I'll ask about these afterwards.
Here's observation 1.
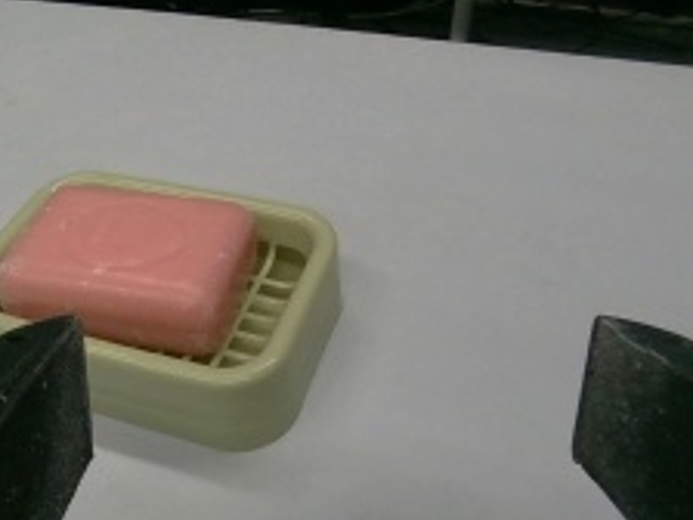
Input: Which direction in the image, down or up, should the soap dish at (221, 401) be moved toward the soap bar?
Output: up
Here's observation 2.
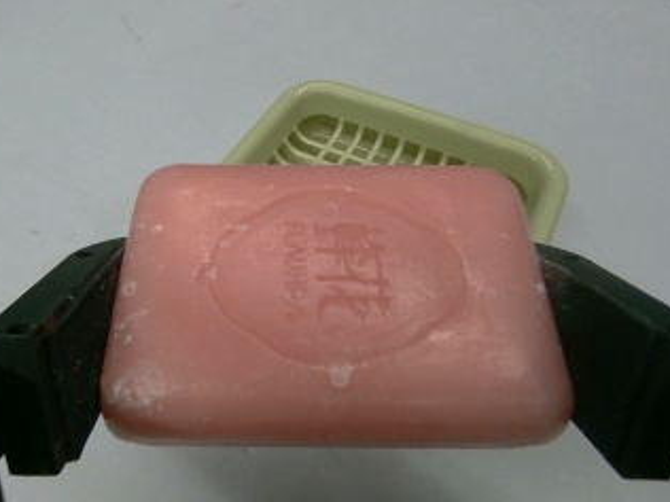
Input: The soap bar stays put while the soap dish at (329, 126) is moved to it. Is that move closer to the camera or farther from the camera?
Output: closer
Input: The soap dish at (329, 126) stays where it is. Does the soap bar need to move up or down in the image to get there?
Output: up
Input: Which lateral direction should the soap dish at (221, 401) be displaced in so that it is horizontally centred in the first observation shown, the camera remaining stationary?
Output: right
